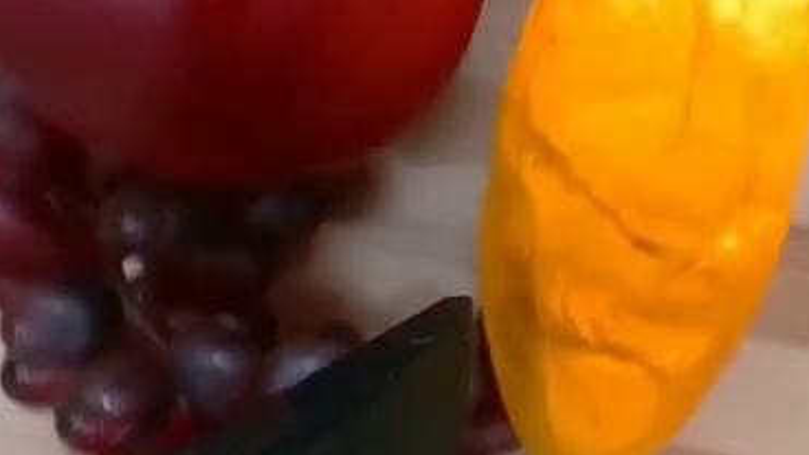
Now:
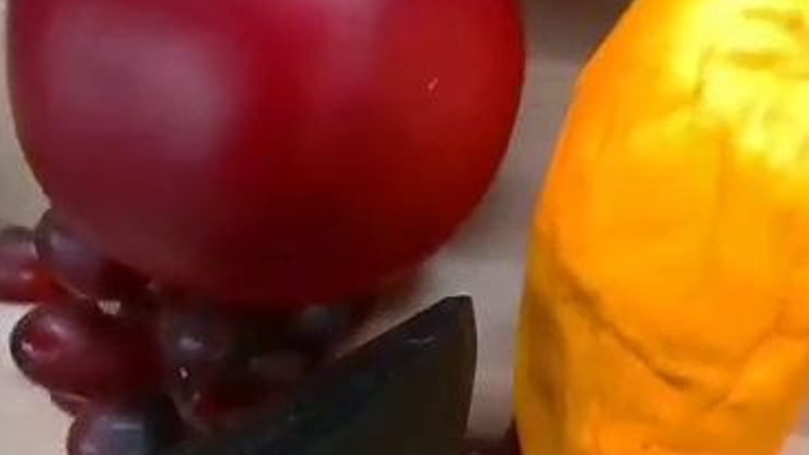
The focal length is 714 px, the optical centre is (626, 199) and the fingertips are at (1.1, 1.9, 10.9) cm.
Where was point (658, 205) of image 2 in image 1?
[633, 64]
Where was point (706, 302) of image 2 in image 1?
[680, 165]
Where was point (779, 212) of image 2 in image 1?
[752, 77]
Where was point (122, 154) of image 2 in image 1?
[67, 3]
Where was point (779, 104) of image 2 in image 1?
out of view
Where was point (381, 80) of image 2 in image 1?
out of view
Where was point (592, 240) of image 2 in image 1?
[566, 100]
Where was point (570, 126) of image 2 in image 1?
out of view
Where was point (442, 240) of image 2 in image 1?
[408, 123]
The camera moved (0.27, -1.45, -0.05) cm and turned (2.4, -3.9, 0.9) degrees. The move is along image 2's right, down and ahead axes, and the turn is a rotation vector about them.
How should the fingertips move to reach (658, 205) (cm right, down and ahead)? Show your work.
In image 1: (633, 64)
Lens distortion: small
Corrected for the turn = (633, 64) rotated by (-2.4, 3.9, -0.9) degrees = (680, 94)
Shift in y = 94 - 205 = -111 px
Pixels from centre = 94 - 199 = -105 px
Depth = (focal length * move down - pixels from centre * move ahead) / shift = (714 * (-1.45) - (-105) * (-0.05)) / (-111) = (-1035.3 - 5.25) / (-111) = -1040.55 / (-111) = 9.4 cm
Right of the camera = (x - centre x) * depth / focal length = (658 - 626) * 9.4 / 714 = 0.4 cm
Down from the camera = (y - centre y) * depth / focal length = (205 - 199) * 9.4 / 714 = 0.1 cm
Offset = (right, down, depth) - fingertips = (0.4, 0.1, 9.4) - (1.1, 1.9, 10.9) = (-0.7, -1.8, -1.5) cm
Between the fingers? no
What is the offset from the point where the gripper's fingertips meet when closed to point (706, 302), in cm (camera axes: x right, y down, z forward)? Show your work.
In image 1: (680, 165)
Lens distortion: small
Corrected for the turn = (680, 165) rotated by (-2.4, 3.9, -0.9) degrees = (729, 194)
Shift in y = 194 - 302 = -108 px
Pixels from centre = 194 - 199 = -5 px
Depth = (focal length * move down - pixels from centre * move ahead) / shift = (714 * (-1.45) - (-5) * (-0.05)) / (-108) = (-1035.3 - 0.25) / (-108) = -1035.55 / (-108) = 9.6 cm
Right of the camera = (x - centre x) * depth / focal length = (706 - 626) * 9.6 / 714 = 1.1 cm
Down from the camera = (y - centre y) * depth / focal length = (302 - 199) * 9.6 / 714 = 1.4 cm
Offset = (right, down, depth) - fingertips = (1.1, 1.4, 9.6) - (1.1, 1.9, 10.9) = (0.0, -0.5, -1.3) cm
Between the fingers? yes
